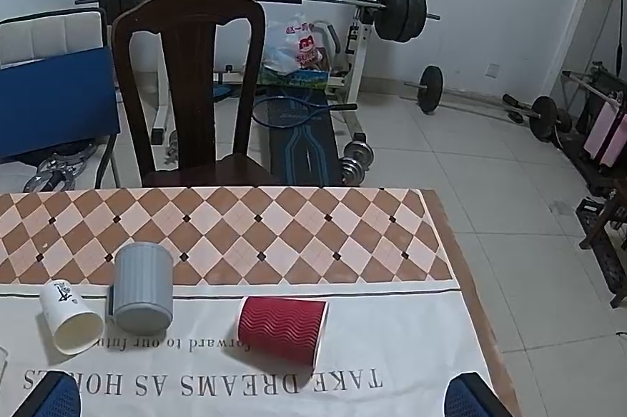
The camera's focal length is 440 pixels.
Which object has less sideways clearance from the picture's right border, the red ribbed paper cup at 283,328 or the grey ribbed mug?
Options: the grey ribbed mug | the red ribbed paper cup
the red ribbed paper cup
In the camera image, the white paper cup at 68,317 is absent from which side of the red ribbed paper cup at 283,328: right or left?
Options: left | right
right
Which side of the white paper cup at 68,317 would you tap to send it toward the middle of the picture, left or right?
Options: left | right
left
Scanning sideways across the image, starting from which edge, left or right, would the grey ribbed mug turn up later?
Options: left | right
right
